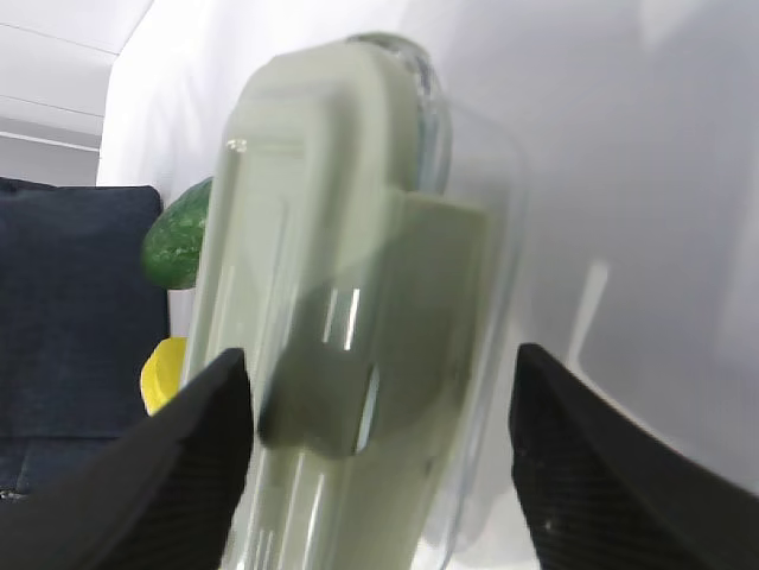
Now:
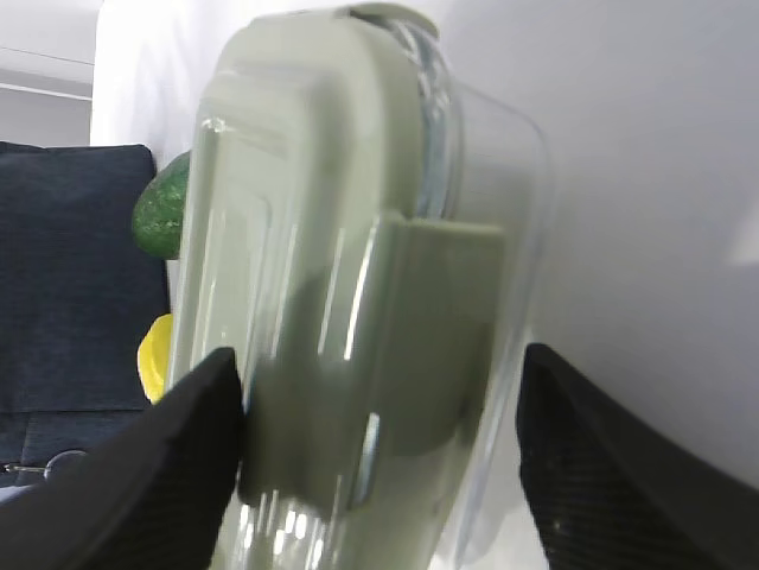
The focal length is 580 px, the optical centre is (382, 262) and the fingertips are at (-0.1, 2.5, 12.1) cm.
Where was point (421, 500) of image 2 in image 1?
[415, 459]
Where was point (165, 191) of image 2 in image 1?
[177, 219]
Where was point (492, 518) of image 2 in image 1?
[482, 506]
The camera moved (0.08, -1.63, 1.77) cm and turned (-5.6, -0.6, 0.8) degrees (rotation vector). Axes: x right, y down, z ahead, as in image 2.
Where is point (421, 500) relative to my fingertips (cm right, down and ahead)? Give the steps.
Match in image 1: (415, 459)
Lens distortion: small
Without the rotation = (415, 459) rotated by (5.6, 0.6, -0.8) degrees = (422, 397)
Disparity in y = 397 - 500 = -103 px
Pixels from centre = 397 - 262 = 135 px
Depth = (focal length * move down - pixels from centre * move ahead) / disparity = (580 * (-1.63) - 135 * 1.77) / (-103) = (-945.4 - 238.95) / (-103) = -1184.35 / (-103) = 11.5 cm
Right of the camera = (x - centre x) * depth / focal length = (421 - 382) * 11.5 / 580 = 0.8 cm
Down from the camera = (y - centre y) * depth / focal length = (500 - 262) * 11.5 / 580 = 4.7 cm
From the fingertips = (right, down, depth) - fingertips = (0.8, 4.7, 11.5) - (-0.1, 2.5, 12.1) = (0.9, 2.2, -0.6) cm
Is that point where the fingertips would close? maybe
